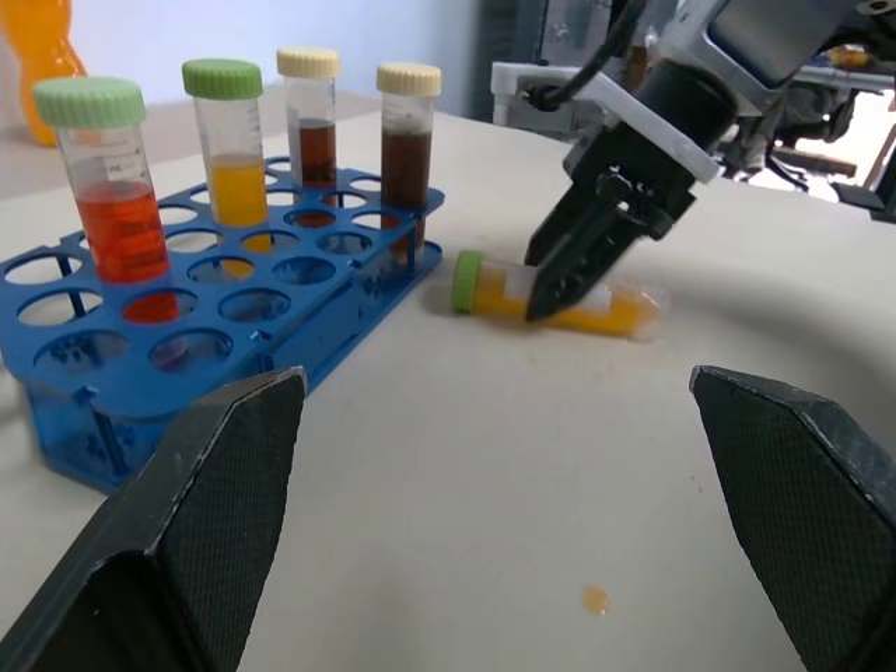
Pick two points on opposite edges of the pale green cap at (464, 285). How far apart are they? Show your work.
Real size ≈ 3.4 cm
Endpoints: (459, 312), (471, 251)
Apparent size = √((471 - 459)² + (312 - 251)²) = 62 px
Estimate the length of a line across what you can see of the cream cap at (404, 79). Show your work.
Real size ≈ 3.3 cm
Endpoints: (377, 79), (440, 79)
Apparent size = 440 - 377 = 63 px
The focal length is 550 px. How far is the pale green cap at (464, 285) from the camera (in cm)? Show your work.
Distance from the camera = focal length × real size / apparent size = 550 × 3.4 / 62 = 30.2 cm
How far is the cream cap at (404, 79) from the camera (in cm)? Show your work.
Distance from the camera = focal length × real size / apparent size = 550 × 3.3 / 63 = 28.8 cm
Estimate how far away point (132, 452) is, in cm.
19.5
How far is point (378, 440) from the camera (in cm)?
22.4
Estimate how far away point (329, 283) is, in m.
0.240
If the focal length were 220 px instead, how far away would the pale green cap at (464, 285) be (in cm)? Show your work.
Distance from the camera = focal length × real size / apparent size = 220 × 3.4 / 62 = 12.1 cm
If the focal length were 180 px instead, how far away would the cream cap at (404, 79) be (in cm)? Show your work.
Distance from the camera = focal length × real size / apparent size = 180 × 3.3 / 63 = 9.4 cm
